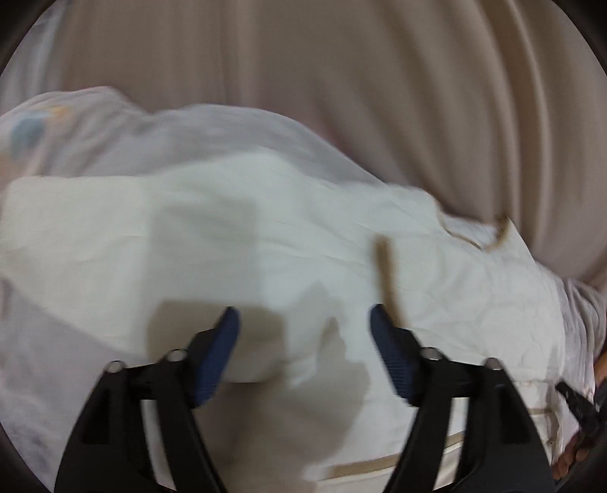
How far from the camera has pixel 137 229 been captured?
19.7 cm

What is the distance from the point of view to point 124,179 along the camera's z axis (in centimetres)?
22.1

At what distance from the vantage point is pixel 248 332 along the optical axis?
171mm

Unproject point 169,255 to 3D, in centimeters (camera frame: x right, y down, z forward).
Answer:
(-12.3, 0.5, 19.2)

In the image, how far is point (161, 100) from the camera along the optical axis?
0.292m

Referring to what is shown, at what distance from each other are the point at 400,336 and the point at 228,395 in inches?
4.89

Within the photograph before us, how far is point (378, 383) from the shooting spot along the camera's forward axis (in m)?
0.166

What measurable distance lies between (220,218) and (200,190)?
44mm

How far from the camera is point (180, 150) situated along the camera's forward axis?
0.243 metres

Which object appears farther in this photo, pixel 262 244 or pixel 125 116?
pixel 125 116

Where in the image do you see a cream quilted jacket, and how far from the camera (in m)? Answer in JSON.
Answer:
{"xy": [266, 247], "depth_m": 0.226}

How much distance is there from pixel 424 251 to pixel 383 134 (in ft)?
0.542

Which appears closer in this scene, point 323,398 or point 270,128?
point 323,398

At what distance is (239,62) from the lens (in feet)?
0.784

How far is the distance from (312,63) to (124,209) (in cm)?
28.4

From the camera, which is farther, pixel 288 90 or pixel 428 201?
pixel 428 201

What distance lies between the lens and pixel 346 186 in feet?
1.006

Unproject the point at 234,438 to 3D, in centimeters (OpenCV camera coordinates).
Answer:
(-4.5, 12.6, 11.4)
